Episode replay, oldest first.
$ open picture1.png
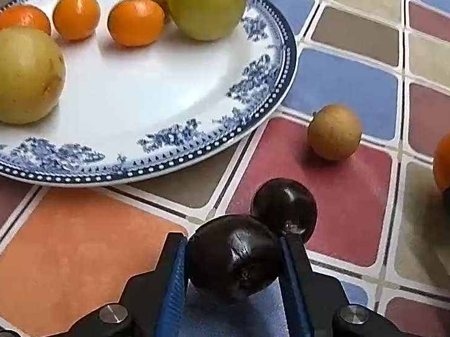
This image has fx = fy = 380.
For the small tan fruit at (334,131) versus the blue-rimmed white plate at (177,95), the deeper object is the blue-rimmed white plate.
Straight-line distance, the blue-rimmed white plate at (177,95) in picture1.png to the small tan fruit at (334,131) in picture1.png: 8 centimeters.
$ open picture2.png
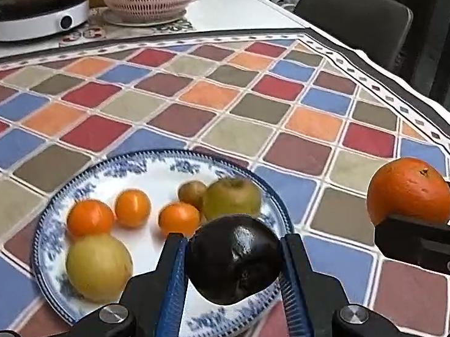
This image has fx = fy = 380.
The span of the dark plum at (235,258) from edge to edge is 3 centimeters.
